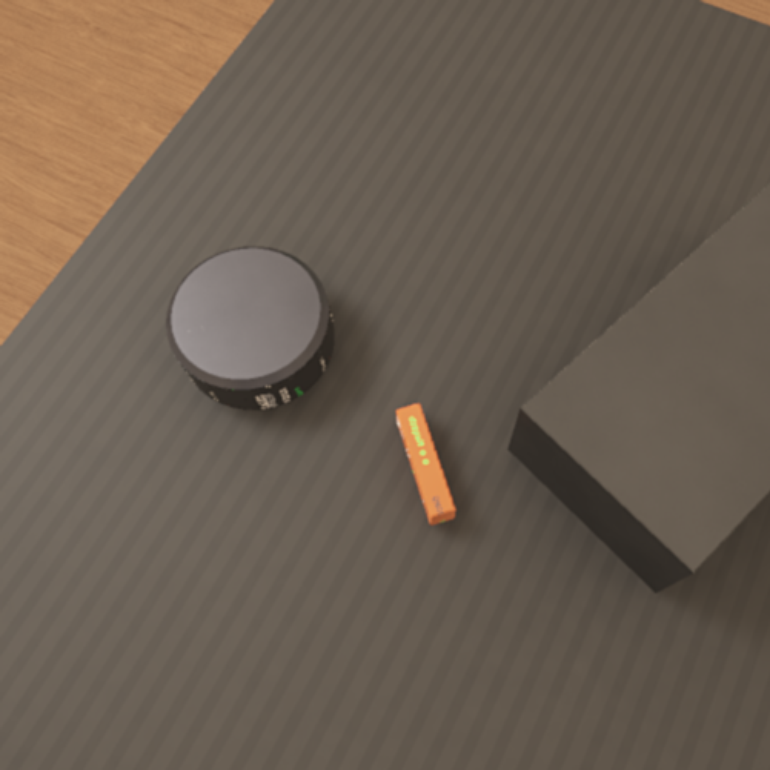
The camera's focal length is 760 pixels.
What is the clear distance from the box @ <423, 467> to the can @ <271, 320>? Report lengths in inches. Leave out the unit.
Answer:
1.9
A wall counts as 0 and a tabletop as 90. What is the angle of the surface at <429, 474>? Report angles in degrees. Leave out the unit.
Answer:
90
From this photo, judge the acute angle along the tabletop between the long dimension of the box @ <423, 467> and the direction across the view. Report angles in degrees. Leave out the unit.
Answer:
74
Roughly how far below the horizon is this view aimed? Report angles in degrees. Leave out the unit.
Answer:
66
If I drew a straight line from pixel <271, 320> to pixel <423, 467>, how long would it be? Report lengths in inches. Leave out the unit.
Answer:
4.3
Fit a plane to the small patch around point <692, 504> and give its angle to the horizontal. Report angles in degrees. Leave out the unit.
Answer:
0
